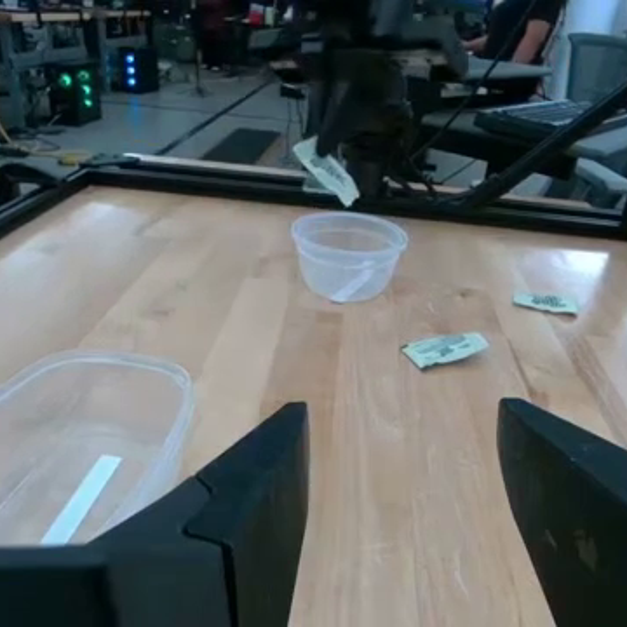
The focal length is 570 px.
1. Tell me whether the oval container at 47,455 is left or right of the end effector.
left
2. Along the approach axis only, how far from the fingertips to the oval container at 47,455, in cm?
approx. 17.3 centimeters
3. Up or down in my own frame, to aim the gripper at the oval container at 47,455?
down
